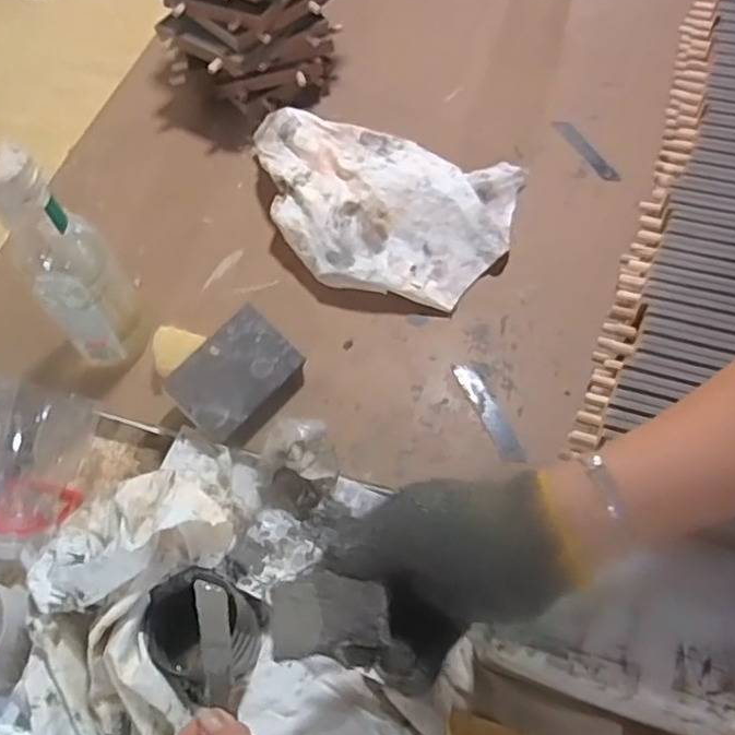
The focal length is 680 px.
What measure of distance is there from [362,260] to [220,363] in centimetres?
15.6

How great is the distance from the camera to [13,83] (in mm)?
879

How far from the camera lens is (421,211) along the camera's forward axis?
626mm

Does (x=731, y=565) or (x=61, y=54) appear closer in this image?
(x=731, y=565)

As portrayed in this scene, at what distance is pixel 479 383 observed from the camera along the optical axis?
22.74 inches

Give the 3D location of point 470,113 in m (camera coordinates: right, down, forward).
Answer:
(0.114, -0.282, 0.767)

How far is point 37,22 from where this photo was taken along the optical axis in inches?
36.20

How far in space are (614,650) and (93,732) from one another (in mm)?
330

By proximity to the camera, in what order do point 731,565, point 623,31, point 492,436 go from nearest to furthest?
point 731,565
point 492,436
point 623,31

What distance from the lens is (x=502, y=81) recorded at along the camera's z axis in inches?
31.38

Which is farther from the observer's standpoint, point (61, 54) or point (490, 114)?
point (61, 54)

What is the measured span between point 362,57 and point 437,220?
1.018ft

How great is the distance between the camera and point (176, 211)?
724 millimetres

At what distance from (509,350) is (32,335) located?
0.446m

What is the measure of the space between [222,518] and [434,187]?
35.4 cm

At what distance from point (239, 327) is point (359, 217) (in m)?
0.153

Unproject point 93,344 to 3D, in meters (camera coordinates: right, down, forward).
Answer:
(-0.228, -0.019, 0.572)

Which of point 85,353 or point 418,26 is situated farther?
point 418,26

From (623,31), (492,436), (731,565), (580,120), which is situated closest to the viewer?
(731,565)

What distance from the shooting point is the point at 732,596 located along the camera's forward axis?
39.3 centimetres

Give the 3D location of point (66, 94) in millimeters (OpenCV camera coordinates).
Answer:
(-375, -339, 865)

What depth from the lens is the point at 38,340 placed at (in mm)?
655

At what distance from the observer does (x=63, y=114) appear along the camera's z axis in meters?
0.860
